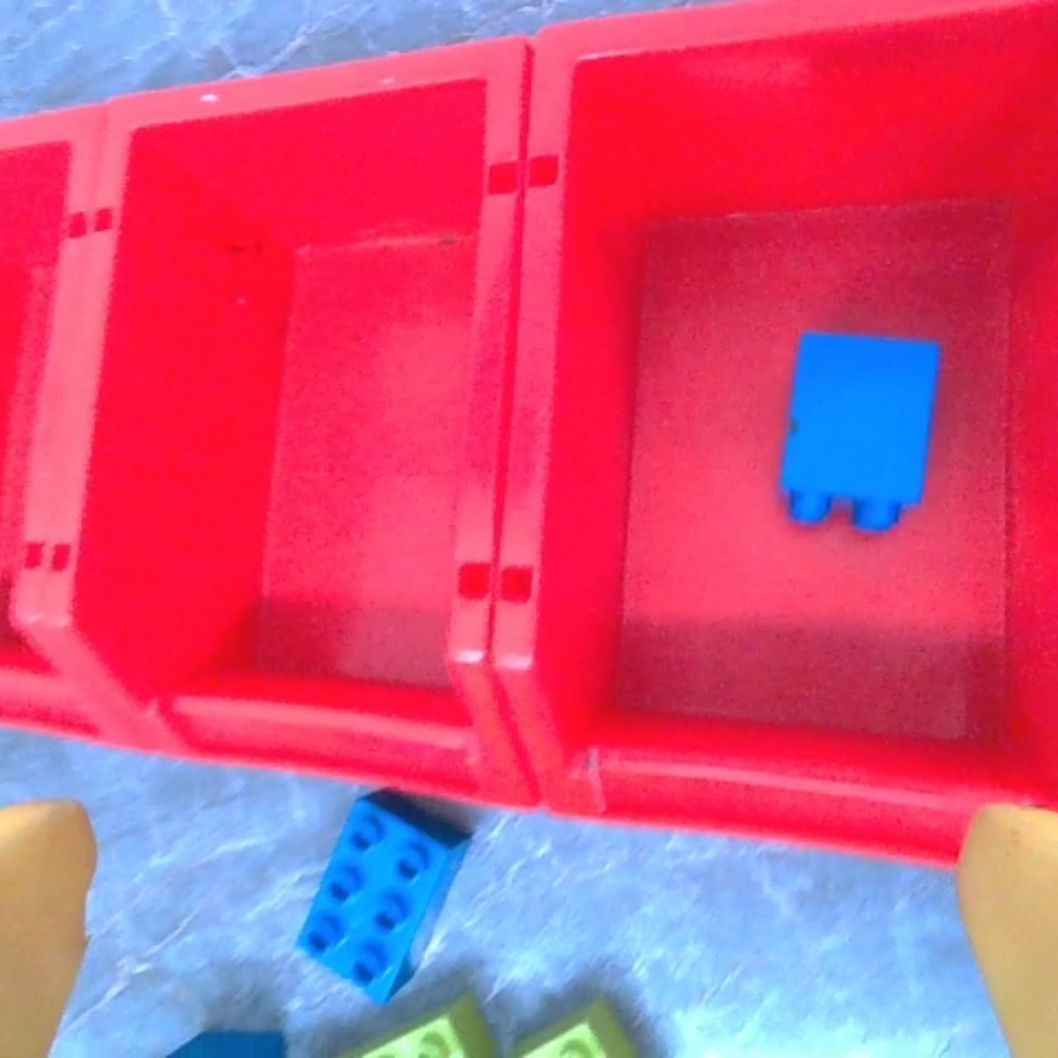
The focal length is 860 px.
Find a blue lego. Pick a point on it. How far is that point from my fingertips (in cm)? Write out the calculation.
Where the fingertips would meet: at (530, 845), depth ≈ 9.3 cm
Blue lego: at (862, 391), depth ≈ 20.2 cm
Forward = object depth - fingertip depth = 20.2 - 9.3 = 10.9 cm
Right of the fingertips ≈ 7.9 cm
Down from the fingertips ≈ -6.6 cm
Straight-line distance = sqrt(forward^2 + right^2 + down^2) = sqrt(10.9^2 + 7.9^2 + (-6.6)^2) = 15.0 cm
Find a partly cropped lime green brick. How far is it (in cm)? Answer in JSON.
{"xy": [457, 1019], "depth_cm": 23.8}
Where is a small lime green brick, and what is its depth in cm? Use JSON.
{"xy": [598, 1023], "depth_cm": 22.7}
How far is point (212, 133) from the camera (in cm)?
22.3
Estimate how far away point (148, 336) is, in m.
0.23
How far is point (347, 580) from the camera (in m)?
0.28
